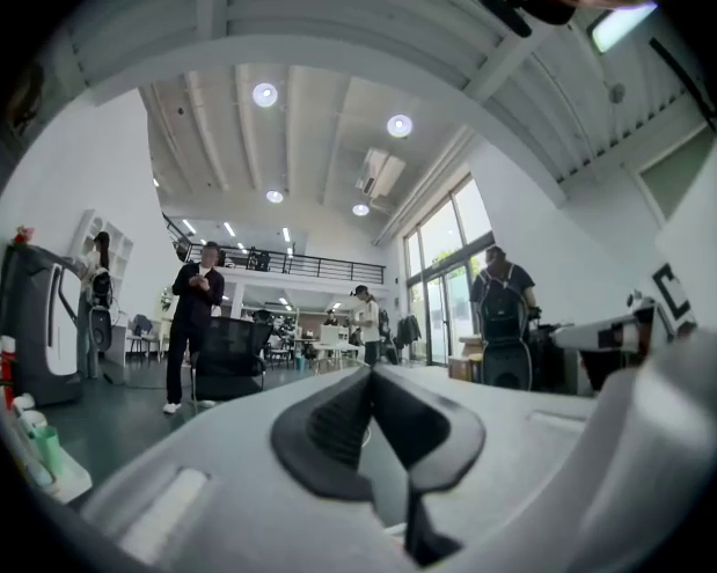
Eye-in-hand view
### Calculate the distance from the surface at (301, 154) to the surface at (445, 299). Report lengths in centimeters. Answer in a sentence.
Measured in 3D, the distance from the surface at (301, 154) to the surface at (445, 299) is 597.6 centimeters.

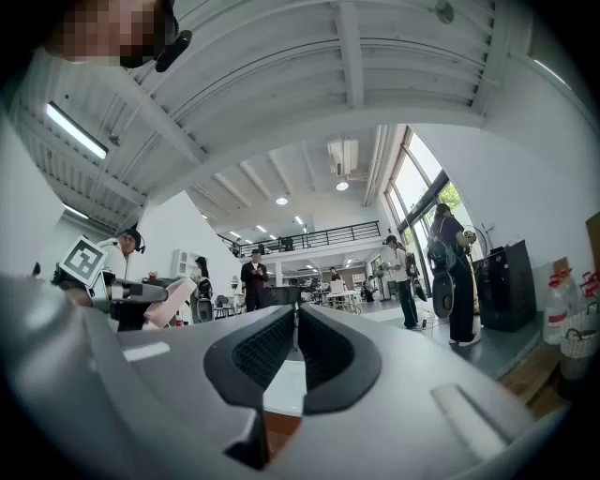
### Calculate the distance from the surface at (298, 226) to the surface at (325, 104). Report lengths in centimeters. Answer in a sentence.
Measured in 3D, the distance from the surface at (298, 226) to the surface at (325, 104) is 688.3 centimeters.

